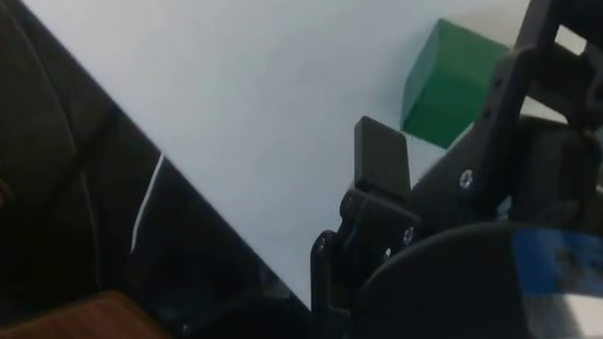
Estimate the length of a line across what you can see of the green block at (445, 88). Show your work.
True span: about 6.7 cm
Opposite edges: (423, 139), (472, 31)
Apparent span = sqrt((472 - 423)^2 + (139 - 31)^2) = 119 px
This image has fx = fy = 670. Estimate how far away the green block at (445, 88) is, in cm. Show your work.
Depth = focal length * true span / apparent span = 670 * 6.7 / 119 = 37.7 cm
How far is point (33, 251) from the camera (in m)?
1.668
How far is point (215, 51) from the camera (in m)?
0.415
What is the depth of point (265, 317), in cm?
183.8
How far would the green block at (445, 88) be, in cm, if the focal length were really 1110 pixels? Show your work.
Depth = focal length * true span / apparent span = 1110 * 6.7 / 119 = 62.5 cm
